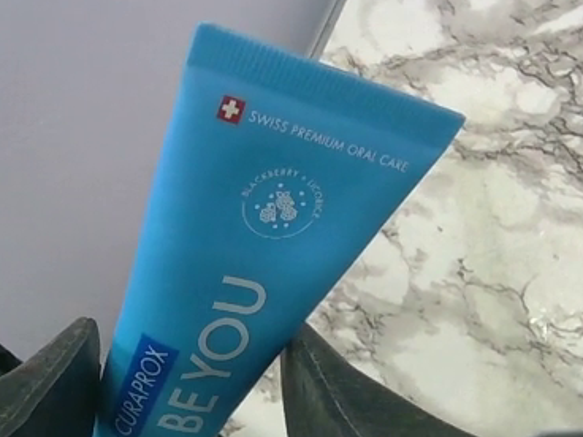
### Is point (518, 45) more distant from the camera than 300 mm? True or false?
True.

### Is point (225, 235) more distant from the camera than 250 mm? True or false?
False.

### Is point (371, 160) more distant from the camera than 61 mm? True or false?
True.

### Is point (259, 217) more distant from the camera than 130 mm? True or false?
False.

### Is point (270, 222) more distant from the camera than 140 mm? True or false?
False.

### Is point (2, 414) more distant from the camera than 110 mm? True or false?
False.

